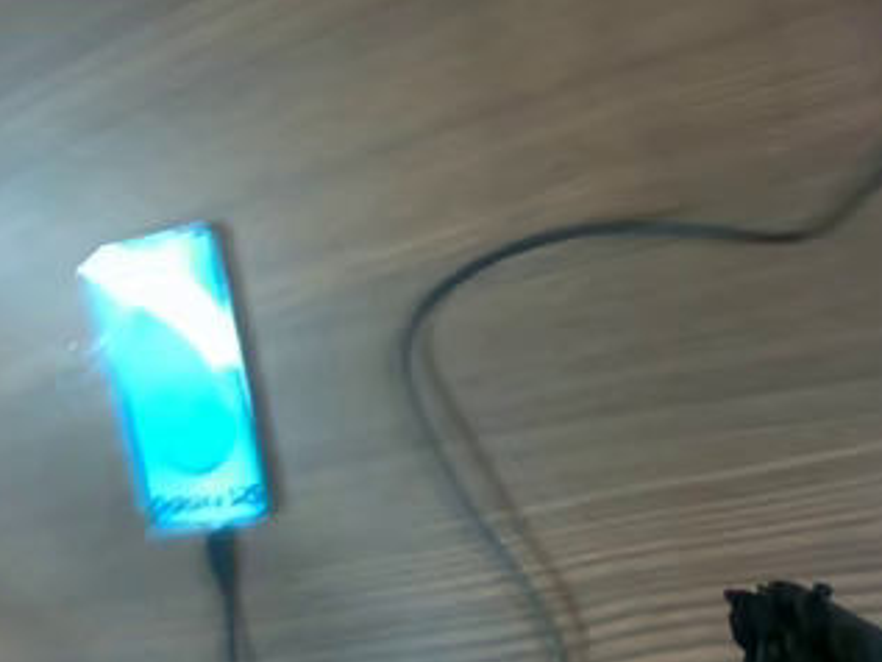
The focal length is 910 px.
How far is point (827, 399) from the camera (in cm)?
35.1
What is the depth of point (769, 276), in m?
0.356
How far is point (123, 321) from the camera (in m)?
0.460
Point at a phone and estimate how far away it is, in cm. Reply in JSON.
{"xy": [151, 276], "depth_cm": 45.1}
